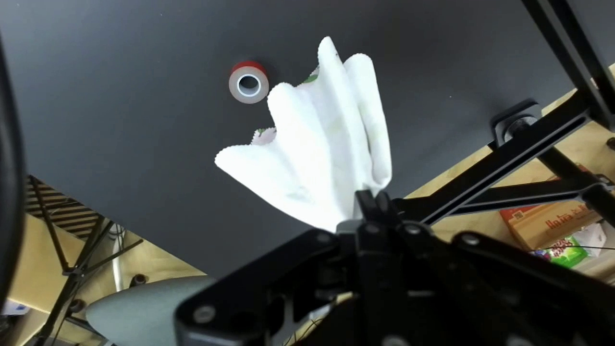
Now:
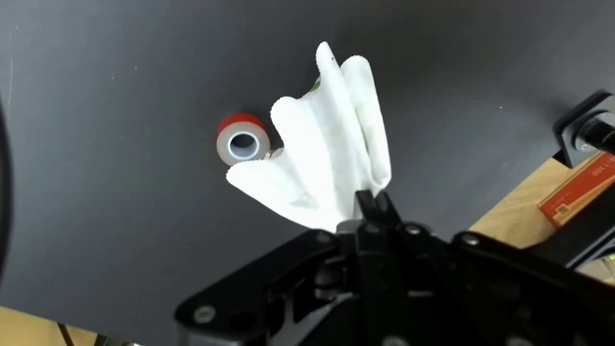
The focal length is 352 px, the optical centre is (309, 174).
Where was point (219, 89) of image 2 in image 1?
[238, 39]
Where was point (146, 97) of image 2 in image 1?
[182, 35]
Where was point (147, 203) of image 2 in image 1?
[166, 118]
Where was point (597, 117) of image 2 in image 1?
[524, 119]
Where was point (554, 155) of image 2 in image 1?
[488, 144]
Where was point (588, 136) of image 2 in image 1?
[514, 132]
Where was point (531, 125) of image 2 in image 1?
[472, 116]
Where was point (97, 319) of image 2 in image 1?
[108, 207]
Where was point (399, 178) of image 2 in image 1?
hidden
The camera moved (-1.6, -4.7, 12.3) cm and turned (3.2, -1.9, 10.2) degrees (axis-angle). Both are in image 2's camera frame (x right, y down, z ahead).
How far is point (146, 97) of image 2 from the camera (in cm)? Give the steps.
Match in image 1: (182, 35)
Lens distortion: small
Without the rotation = (182, 35) rotated by (-3.2, 1.9, -10.2) degrees = (177, 81)
Shift in x = 177 - 146 = 31 px
Pixels from centre = 177 - 309 = -132 px
Depth = (focal length · move right - pixels from centre · move ahead) / shift = (352 · (-1.6) - (-132) · 12.3) / 31 = (-563.2 - (-1623.6)) / 31 = 1060.4 / 31 = 34.2 cm
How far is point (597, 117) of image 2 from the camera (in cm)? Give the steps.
Match in image 1: (524, 119)
Lens distortion: small
Without the rotation = (524, 119) rotated by (-3.2, 1.9, -10.2) degrees = (526, 99)
Shift in x = 526 - 597 = -71 px
Pixels from centre = 526 - 309 = 217 px
Depth = (focal length · move right - pixels from centre · move ahead) / shift = (352 · (-1.6) - 217 · 12.3) / (-71) = (-563.2 - 2669.1) / (-71) = -3232.3 / (-71) = 45.5 cm
